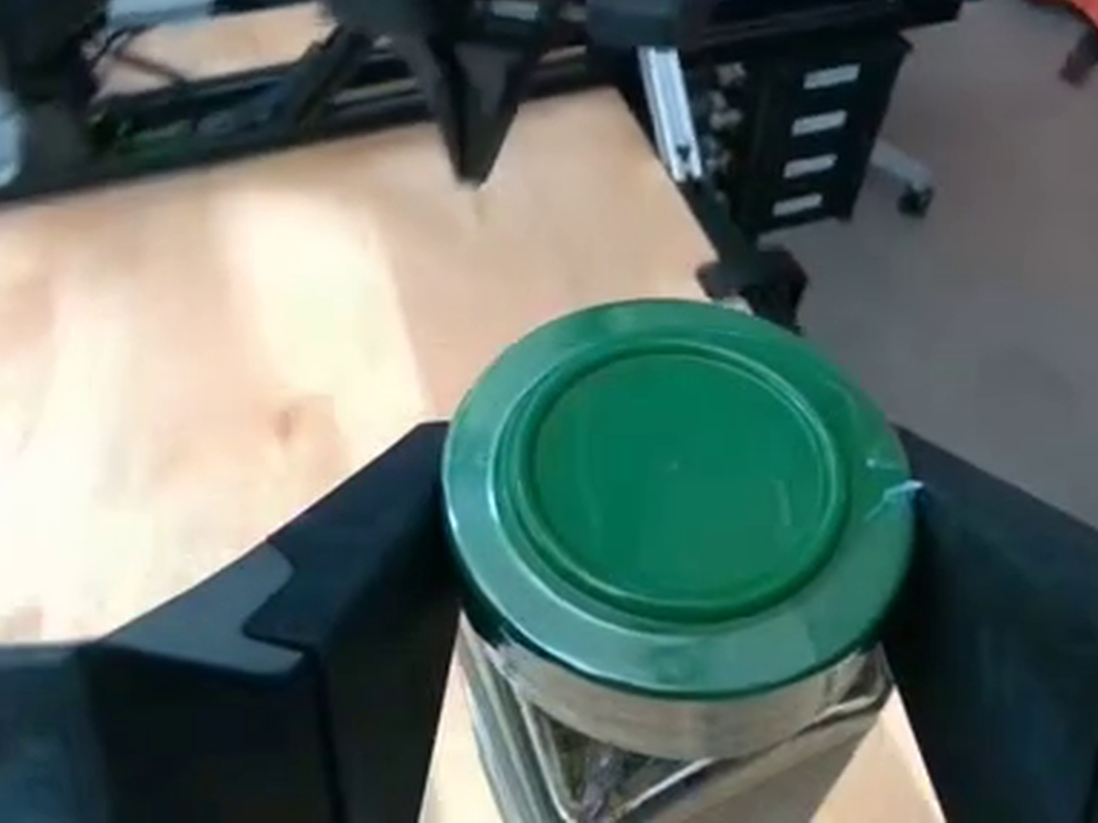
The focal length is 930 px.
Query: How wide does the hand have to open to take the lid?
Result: 4.3 centimetres
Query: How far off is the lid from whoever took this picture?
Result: 9.0 centimetres
